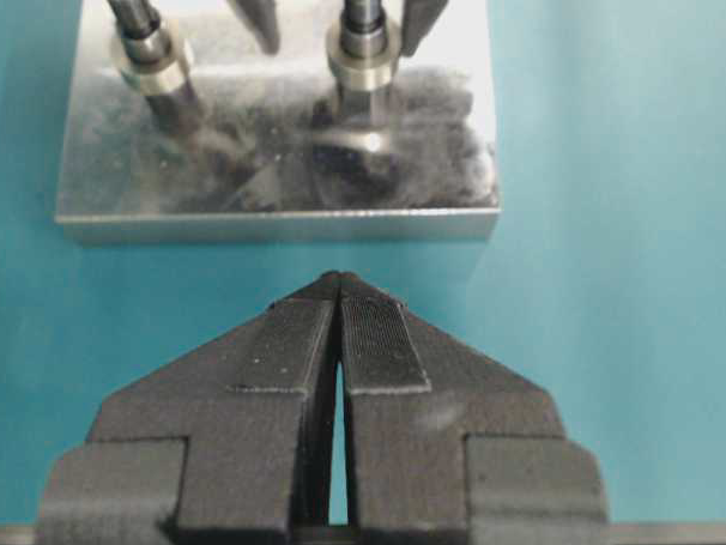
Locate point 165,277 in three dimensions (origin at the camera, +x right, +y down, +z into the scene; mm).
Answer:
(-69, 2, 267)

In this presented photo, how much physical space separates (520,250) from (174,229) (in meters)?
0.12

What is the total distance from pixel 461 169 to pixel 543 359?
6.9 cm

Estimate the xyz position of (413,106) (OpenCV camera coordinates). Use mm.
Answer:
(18, -58, 263)

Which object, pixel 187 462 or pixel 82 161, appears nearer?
pixel 187 462

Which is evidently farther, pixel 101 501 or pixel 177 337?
pixel 177 337

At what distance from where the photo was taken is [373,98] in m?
0.26

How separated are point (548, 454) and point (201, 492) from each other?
0.04m

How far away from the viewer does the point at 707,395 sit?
25.0 centimetres

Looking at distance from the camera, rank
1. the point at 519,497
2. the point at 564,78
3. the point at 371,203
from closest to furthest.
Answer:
1. the point at 519,497
2. the point at 371,203
3. the point at 564,78

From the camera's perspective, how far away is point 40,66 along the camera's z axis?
0.30 metres

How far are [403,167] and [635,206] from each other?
86mm

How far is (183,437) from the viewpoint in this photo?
0.08 m

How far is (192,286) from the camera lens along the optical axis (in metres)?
0.27

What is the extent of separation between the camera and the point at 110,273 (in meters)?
0.27

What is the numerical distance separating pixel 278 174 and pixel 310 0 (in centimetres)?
7.1

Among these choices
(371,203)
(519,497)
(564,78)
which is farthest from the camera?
(564,78)

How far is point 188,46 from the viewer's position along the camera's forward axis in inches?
10.28

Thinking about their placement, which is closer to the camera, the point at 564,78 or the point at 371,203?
the point at 371,203

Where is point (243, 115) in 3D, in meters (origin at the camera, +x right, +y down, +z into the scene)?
(-0.041, -0.054, 0.263)

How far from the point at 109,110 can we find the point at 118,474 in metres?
0.21

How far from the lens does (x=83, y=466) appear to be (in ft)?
0.25

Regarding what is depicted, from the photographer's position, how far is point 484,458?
0.253ft
